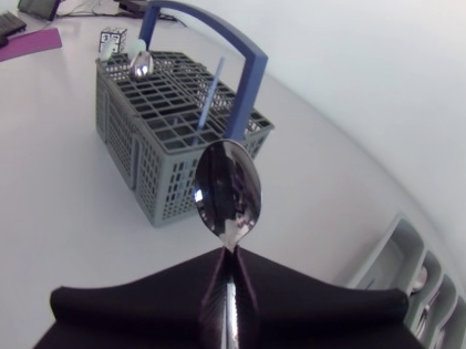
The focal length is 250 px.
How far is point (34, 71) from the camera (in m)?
0.406
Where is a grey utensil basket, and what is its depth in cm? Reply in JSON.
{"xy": [148, 110], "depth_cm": 24.2}
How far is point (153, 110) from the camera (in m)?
0.233
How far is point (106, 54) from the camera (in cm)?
27.3
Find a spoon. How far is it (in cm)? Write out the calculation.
Position in the image: (227, 183)
Opposite edges: (194, 196), (260, 196)
Size in the image = 260 - 194 = 66 px
Actual size: about 2.7 cm
Depth = focal length * actual size / size in the image = 250 * 2.7 / 66 = 10.2 cm
